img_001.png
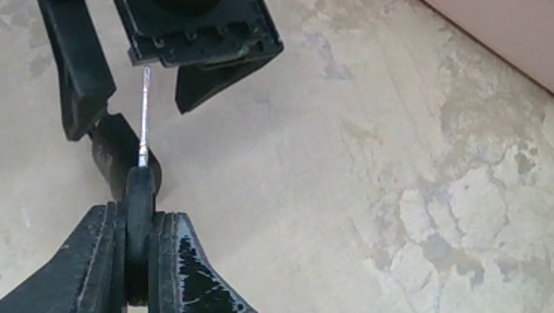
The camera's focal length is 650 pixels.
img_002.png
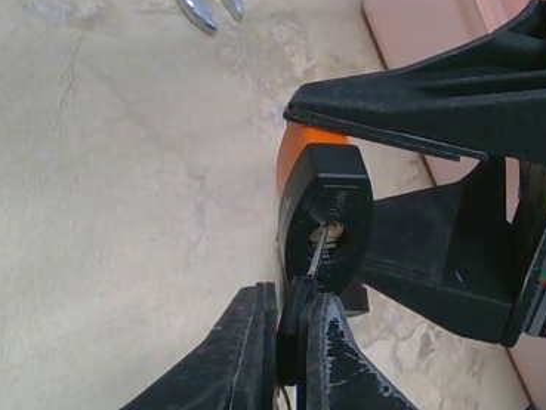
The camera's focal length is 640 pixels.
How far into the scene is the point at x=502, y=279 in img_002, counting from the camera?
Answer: 208 millimeters.
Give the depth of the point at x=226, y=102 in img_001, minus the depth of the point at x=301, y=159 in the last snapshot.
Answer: 329 millimeters.
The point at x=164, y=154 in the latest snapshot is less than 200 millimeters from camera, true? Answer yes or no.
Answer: No.
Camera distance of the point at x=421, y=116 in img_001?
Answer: 561 millimeters.
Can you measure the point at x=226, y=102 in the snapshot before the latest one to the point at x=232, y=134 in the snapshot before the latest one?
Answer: 29 millimeters.
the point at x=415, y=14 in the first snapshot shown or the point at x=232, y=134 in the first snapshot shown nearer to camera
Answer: The point at x=232, y=134 in the first snapshot shown.
